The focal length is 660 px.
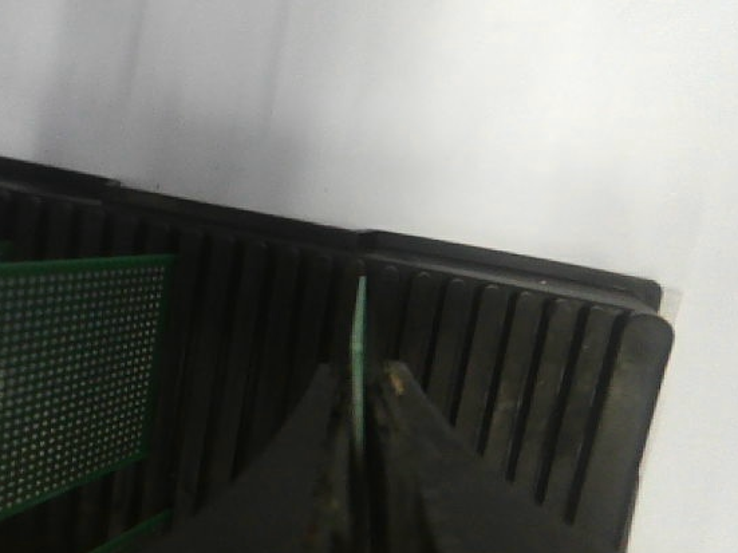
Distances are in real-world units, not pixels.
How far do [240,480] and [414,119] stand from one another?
0.514 feet

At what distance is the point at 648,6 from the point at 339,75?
0.100 metres

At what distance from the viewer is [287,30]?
0.216m

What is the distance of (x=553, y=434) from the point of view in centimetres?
18.4

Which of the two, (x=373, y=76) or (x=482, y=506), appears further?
(x=373, y=76)

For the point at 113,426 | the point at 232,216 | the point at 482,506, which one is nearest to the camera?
the point at 482,506

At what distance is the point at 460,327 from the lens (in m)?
0.182

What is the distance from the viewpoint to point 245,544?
6.5cm

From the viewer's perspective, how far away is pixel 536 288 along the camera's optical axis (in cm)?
18.1

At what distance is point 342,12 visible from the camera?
215mm

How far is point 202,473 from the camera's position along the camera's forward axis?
19.4 centimetres

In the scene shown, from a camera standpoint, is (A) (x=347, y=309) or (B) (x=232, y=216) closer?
(A) (x=347, y=309)

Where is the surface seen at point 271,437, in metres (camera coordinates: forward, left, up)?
(0.189, 0.028, -0.046)

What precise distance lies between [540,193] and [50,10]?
17.6cm

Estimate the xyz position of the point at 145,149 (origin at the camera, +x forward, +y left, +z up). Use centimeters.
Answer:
(22.2, 7.6, 4.3)

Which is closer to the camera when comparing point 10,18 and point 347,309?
point 347,309

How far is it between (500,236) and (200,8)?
0.125 metres

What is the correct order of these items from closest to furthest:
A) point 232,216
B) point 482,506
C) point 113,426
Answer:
1. point 482,506
2. point 113,426
3. point 232,216

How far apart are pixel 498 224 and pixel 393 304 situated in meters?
0.054

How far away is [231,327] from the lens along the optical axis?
18.8 cm

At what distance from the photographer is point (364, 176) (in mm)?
217

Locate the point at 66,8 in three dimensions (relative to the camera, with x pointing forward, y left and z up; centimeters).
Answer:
(22.1, 10.3, 9.1)
